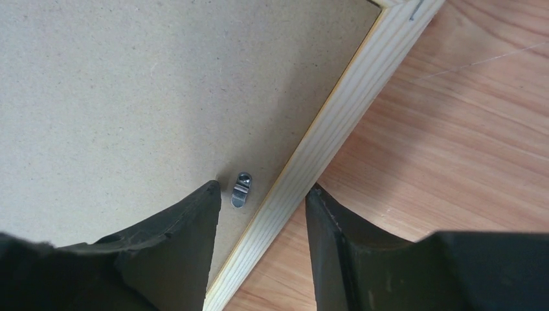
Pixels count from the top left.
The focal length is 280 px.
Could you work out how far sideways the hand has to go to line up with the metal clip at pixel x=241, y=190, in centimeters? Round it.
left: 1 centimeter
